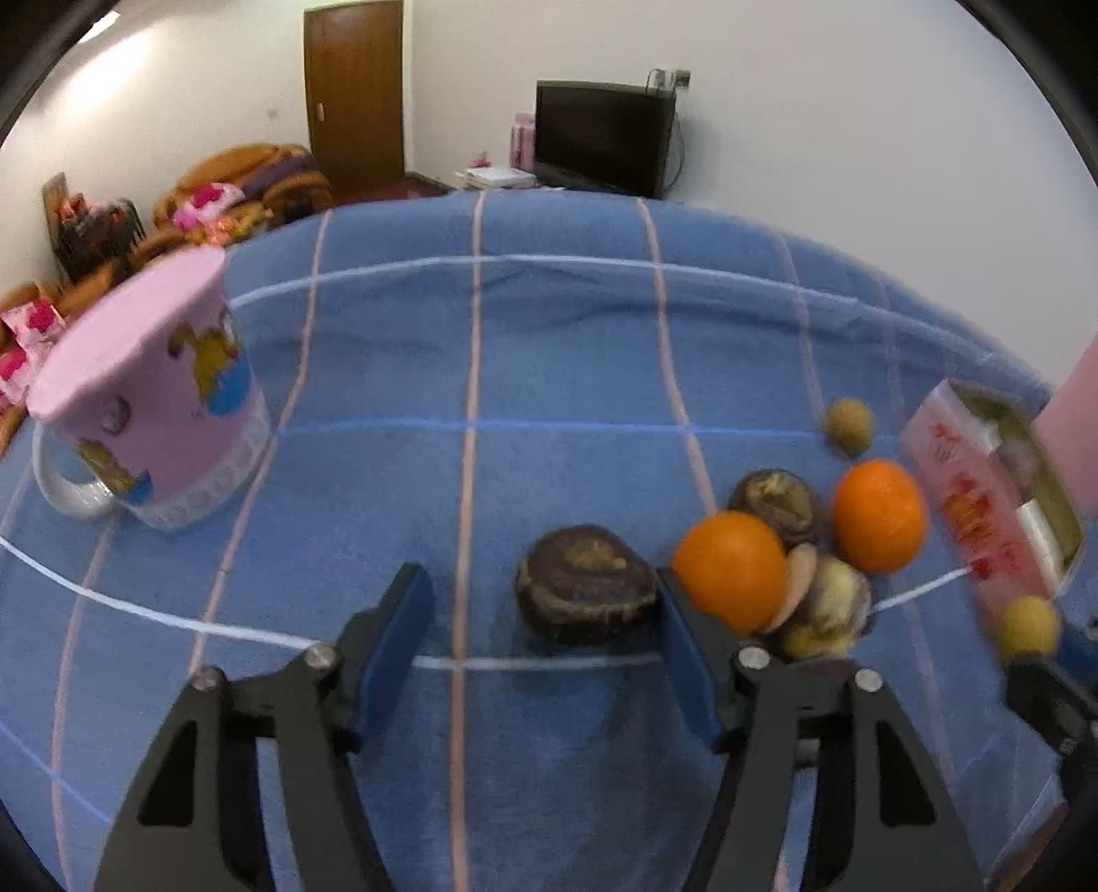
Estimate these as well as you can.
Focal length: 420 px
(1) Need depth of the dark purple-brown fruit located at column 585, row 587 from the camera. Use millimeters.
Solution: Approximately 100 millimeters.
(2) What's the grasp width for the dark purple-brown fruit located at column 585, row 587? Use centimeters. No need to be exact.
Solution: roughly 3 centimeters
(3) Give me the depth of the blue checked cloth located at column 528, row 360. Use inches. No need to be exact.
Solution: About 7 inches.
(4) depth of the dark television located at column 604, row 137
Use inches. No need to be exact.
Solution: It's 47 inches away.
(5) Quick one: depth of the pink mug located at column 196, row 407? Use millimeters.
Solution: The pink mug located at column 196, row 407 sits about 107 millimeters away.
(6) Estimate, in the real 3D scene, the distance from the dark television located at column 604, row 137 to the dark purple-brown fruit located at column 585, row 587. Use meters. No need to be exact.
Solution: Approximately 1.71 meters.
